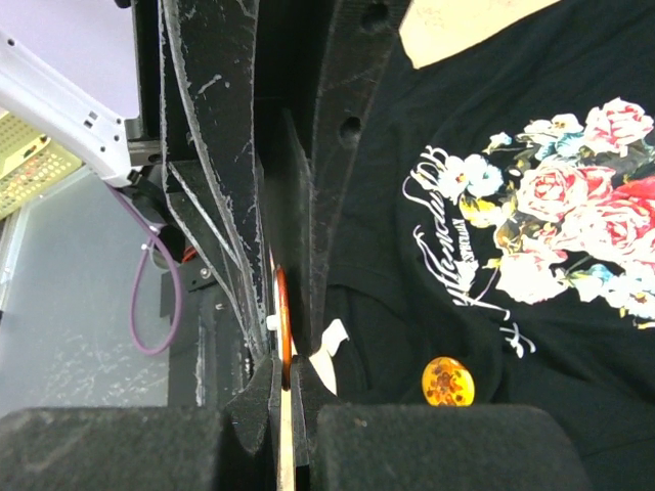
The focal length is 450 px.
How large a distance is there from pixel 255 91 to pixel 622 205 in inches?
14.28

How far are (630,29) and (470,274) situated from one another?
0.29 meters

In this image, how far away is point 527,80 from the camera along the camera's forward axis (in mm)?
474

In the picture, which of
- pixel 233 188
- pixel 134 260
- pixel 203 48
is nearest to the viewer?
pixel 203 48

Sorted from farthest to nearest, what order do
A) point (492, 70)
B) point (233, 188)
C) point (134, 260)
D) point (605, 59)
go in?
1. point (134, 260)
2. point (492, 70)
3. point (605, 59)
4. point (233, 188)

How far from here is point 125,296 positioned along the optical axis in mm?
607

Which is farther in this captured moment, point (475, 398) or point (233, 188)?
point (475, 398)

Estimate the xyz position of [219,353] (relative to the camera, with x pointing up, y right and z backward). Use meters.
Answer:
(-0.123, -0.123, -0.495)

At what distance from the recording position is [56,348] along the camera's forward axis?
624mm

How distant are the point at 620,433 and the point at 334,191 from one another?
0.11m

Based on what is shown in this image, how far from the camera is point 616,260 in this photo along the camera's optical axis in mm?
365

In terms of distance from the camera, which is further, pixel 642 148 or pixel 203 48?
pixel 642 148

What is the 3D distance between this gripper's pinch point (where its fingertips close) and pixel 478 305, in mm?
283

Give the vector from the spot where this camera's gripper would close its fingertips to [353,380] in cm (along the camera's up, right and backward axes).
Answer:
(-8.5, 3.7, -26.2)

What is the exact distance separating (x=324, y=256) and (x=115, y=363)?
1.694 feet

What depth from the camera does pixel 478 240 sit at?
1.377 ft

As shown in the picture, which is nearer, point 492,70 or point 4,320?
point 492,70

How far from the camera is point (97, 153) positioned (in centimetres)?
43.5

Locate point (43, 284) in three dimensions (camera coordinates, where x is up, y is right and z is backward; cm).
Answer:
(-6.7, -48.4, -71.6)

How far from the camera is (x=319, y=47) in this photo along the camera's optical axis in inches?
4.65

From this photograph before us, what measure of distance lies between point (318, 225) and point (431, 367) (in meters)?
0.26

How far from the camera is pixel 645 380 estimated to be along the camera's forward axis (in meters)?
0.32

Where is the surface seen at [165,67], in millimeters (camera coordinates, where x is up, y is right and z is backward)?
(55, -50, -133)

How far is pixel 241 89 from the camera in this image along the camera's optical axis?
0.12m

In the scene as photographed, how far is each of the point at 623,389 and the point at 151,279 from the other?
53.1cm

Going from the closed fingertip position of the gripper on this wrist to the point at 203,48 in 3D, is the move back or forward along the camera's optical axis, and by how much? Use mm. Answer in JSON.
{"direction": "back", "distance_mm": 39}

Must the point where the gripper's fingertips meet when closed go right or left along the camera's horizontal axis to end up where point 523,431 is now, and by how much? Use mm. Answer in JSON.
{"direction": "right", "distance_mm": 28}
